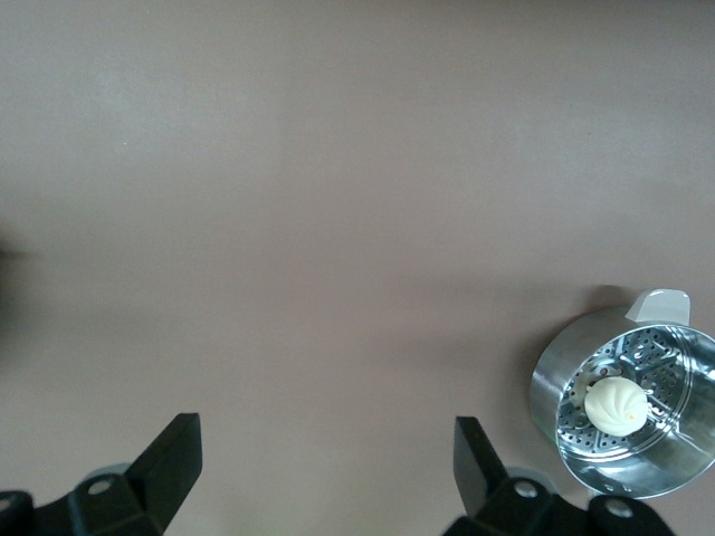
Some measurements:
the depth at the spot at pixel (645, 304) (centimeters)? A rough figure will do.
50 cm
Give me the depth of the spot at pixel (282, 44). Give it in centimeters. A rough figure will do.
49 cm
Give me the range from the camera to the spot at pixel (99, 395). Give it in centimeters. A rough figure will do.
56 cm
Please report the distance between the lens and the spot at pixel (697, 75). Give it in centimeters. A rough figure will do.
52 cm
